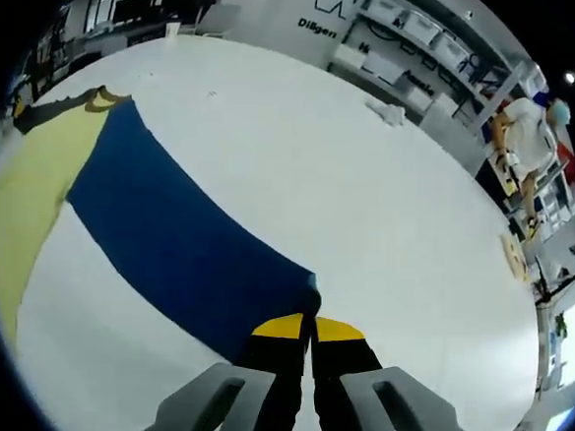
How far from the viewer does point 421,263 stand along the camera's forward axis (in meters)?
0.25

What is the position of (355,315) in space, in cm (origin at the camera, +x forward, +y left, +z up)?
(17.8, -6.5, -9.7)

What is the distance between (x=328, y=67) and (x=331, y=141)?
88.74 inches

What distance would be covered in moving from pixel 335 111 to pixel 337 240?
0.35 meters

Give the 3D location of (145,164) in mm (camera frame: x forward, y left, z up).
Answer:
(193, 163, 58)

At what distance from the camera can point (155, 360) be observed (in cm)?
10.4

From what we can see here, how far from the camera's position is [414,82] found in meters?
1.67

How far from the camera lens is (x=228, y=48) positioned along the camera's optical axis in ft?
1.84

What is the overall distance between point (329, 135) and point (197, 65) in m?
0.40

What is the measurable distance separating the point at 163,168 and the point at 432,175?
581 mm

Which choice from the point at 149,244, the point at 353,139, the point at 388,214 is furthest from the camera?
the point at 353,139

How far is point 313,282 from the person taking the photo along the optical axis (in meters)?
0.18

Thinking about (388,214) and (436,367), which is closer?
(436,367)

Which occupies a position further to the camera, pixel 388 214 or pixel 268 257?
pixel 388 214

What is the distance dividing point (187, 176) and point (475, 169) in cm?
122.9

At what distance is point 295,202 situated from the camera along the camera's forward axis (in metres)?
0.23

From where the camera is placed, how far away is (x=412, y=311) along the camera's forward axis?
0.20 meters

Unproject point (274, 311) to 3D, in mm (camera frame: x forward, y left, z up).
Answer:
(157, 12, -78)

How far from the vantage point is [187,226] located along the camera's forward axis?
0.17 m

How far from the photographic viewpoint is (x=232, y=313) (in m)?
0.15

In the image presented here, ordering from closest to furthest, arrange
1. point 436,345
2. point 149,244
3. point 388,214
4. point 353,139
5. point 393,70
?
1. point 149,244
2. point 436,345
3. point 388,214
4. point 353,139
5. point 393,70

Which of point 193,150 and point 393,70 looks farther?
point 393,70

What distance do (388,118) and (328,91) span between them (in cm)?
20.4
